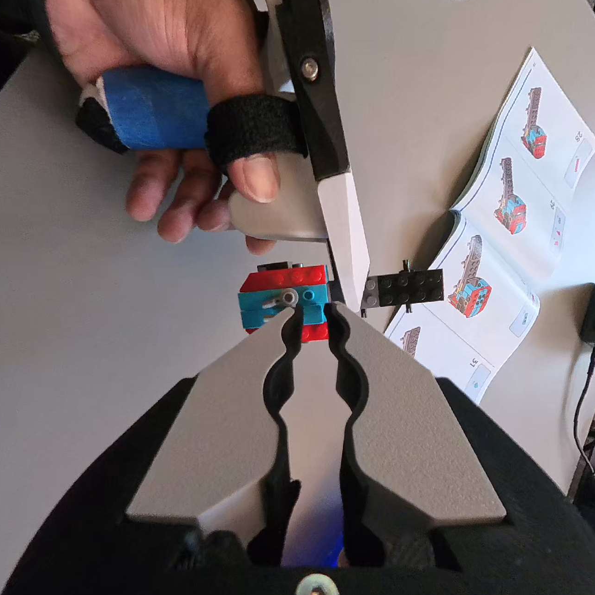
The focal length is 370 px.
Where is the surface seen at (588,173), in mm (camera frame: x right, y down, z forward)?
(321, -132, 410)

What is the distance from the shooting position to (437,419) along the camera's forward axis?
0.262 ft

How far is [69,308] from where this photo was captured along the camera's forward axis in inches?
8.42

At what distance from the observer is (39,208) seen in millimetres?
213

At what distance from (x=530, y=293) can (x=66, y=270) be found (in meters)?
0.364

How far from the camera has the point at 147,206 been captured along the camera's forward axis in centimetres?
20.1

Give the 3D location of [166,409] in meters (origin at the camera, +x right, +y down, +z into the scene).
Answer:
(-0.030, 0.026, 0.084)

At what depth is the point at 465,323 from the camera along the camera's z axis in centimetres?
31.6

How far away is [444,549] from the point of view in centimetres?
5.5

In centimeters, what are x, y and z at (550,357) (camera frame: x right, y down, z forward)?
(27.0, 6.7, 37.4)

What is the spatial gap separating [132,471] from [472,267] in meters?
0.304

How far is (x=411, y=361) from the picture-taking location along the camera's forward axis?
10.0 centimetres

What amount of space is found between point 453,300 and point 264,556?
0.245m

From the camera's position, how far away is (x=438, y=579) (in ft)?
0.154

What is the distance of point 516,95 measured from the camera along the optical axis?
1.195 ft
